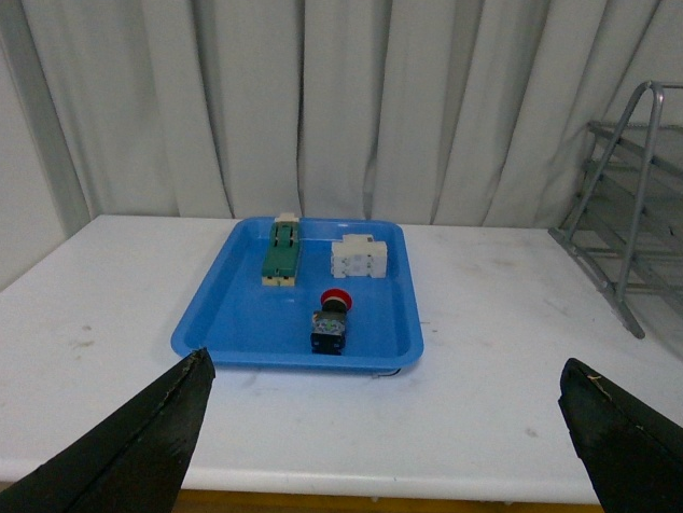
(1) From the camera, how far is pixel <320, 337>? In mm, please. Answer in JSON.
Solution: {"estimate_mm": 450}
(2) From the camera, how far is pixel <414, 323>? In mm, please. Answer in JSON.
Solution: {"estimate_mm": 473}
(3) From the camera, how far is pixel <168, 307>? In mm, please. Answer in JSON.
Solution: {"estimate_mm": 537}
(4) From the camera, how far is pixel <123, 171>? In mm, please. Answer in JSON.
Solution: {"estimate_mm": 707}
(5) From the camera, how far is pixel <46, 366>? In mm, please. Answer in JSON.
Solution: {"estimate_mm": 447}
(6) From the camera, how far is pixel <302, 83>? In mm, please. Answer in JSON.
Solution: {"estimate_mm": 625}
